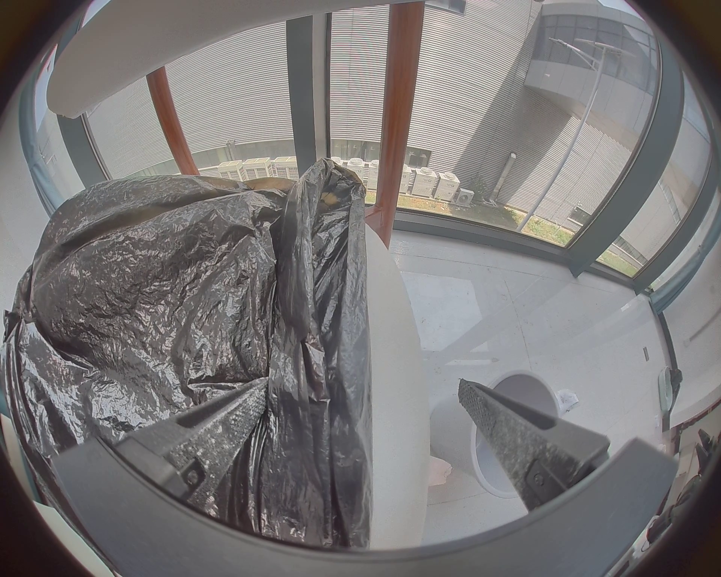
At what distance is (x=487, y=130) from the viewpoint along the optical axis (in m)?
0.504

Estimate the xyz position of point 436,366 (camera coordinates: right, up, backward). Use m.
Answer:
(0.225, -0.224, -0.524)

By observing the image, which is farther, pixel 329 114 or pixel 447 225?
pixel 447 225

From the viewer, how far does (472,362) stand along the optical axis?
1.764 ft

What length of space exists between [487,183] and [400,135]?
765 millimetres

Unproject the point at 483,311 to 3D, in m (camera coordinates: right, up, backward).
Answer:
(0.457, -0.081, -0.645)

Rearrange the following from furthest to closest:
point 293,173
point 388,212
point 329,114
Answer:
point 293,173 → point 329,114 → point 388,212

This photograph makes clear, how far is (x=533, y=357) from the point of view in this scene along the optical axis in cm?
55.2

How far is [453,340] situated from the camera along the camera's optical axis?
57.5 cm

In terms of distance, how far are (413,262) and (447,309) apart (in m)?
0.227

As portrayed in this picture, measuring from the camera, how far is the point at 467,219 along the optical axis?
0.825 m

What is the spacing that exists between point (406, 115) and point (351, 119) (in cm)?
57.3

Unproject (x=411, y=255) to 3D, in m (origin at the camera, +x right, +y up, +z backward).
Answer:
(0.207, 0.135, -0.763)

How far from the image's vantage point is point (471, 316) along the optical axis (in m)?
0.629

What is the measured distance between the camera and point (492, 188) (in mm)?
684

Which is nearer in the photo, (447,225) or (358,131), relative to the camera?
(358,131)

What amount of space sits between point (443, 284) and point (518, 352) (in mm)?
375

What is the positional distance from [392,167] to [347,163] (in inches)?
23.41

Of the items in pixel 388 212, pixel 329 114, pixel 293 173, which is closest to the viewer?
pixel 388 212

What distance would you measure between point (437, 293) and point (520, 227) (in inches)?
25.84

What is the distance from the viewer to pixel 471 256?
797 millimetres

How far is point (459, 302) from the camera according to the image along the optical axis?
0.659 m

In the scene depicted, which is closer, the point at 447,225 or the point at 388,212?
the point at 388,212
